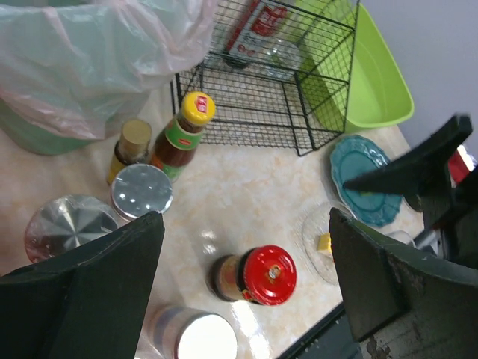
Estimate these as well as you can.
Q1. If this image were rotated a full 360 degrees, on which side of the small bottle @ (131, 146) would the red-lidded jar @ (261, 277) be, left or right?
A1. Right

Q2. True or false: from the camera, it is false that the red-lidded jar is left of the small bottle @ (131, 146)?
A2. True

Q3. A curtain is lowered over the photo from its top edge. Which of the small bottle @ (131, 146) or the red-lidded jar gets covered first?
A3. The small bottle

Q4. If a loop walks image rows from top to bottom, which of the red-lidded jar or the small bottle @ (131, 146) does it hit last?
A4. The red-lidded jar

